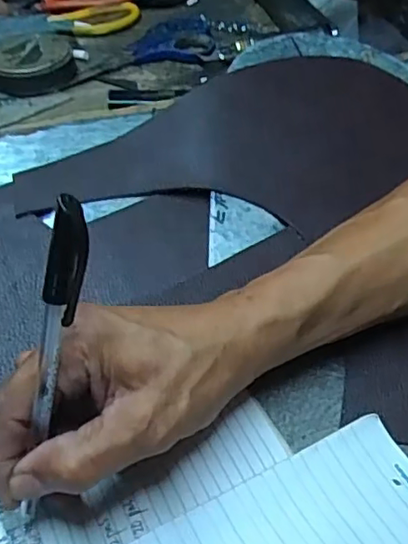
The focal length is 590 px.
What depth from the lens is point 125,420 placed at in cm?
24.2

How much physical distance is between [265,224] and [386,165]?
0.112m

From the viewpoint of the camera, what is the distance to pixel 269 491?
0.277 meters

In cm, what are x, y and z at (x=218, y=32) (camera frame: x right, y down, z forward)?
(1.6, -25.0, 61.7)

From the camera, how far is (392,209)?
1.050ft

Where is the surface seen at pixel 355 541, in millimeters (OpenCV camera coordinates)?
(68, 121, 260)

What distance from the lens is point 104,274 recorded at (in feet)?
1.236

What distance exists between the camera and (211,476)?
0.926 ft

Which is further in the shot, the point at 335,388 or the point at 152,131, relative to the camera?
the point at 152,131

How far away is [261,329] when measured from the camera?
278 millimetres

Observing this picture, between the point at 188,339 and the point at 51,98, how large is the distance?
0.353 meters

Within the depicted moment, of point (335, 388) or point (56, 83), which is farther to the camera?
point (56, 83)

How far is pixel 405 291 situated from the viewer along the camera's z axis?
311 mm

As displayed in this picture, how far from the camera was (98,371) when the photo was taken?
0.249m

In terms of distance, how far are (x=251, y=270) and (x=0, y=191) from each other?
0.188 m

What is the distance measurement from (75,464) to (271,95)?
32.6 centimetres

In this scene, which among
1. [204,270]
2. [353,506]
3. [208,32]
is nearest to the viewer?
[353,506]

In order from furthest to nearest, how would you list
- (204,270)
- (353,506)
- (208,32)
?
(208,32) → (204,270) → (353,506)

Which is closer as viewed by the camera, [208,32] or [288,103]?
[288,103]

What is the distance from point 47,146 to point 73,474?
0.288m

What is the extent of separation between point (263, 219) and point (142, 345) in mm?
175

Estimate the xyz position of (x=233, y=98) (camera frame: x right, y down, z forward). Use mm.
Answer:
(23, -133, 453)

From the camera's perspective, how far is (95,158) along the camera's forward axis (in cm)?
44.9
